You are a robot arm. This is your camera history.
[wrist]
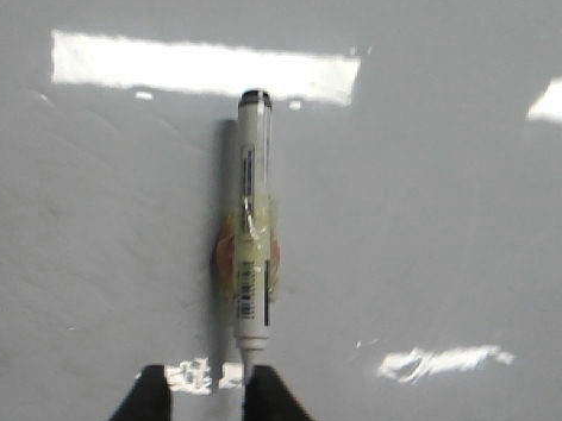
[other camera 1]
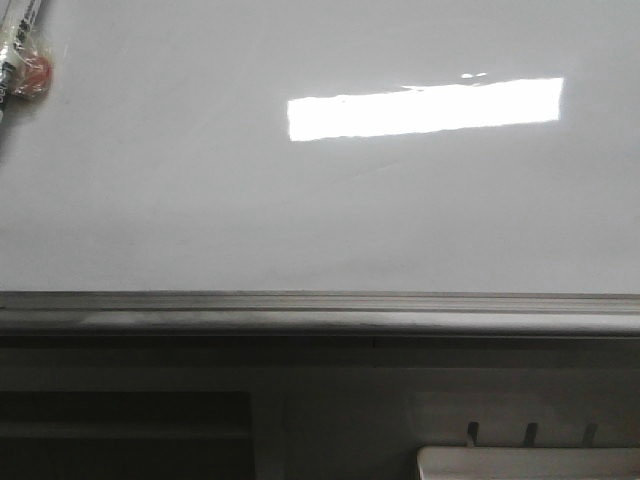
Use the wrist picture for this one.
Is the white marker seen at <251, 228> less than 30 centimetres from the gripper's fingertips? yes
